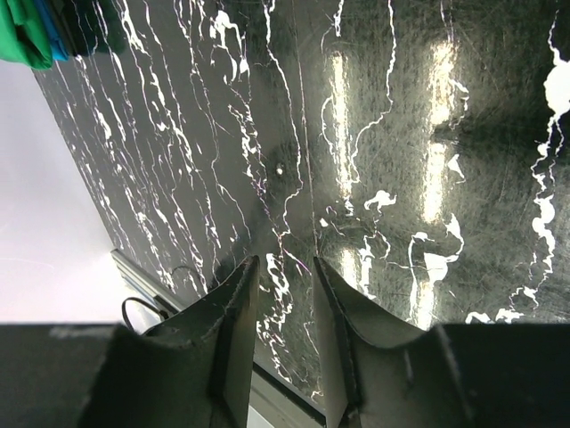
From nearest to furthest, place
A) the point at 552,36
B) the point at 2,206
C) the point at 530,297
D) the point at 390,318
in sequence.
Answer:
1. the point at 390,318
2. the point at 552,36
3. the point at 530,297
4. the point at 2,206

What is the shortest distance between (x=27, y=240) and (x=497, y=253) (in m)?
0.796

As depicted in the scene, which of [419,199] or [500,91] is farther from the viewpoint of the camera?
[419,199]

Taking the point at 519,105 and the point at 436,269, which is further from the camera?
the point at 436,269

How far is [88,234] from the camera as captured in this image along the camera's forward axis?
754 millimetres

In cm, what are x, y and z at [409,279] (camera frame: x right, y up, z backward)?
(7.4, -3.8, -21.5)

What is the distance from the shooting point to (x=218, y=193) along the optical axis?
1.085 feet

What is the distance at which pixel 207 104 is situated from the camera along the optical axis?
10.90 inches

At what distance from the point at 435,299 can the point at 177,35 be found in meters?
0.260

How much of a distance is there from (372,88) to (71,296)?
0.838m

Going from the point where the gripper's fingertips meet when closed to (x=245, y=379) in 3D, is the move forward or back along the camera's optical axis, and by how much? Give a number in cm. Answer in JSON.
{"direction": "back", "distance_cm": 4.9}

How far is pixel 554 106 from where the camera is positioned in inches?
5.01

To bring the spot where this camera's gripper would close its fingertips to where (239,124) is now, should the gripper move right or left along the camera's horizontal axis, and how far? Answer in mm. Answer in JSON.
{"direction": "left", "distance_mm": 35}

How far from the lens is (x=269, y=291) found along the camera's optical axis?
1.149ft

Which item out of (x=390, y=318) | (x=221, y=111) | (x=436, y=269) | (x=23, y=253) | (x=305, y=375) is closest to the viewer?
(x=390, y=318)

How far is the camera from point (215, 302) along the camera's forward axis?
0.094 m

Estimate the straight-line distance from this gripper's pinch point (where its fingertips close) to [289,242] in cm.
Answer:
13.6

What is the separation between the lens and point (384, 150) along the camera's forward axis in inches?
7.29

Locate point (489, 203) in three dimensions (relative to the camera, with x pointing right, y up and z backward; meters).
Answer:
(0.093, 0.007, -0.160)

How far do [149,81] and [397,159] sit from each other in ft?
0.830

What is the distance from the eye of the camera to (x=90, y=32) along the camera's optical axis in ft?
1.185

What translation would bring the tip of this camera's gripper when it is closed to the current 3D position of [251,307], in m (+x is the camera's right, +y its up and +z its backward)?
(-0.010, -0.010, 0.034)

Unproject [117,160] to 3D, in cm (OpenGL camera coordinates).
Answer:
(-24.1, 8.0, -48.7)

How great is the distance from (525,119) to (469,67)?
0.030m

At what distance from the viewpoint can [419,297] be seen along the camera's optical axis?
0.216m

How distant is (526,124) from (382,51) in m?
0.070

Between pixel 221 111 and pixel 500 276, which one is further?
pixel 221 111
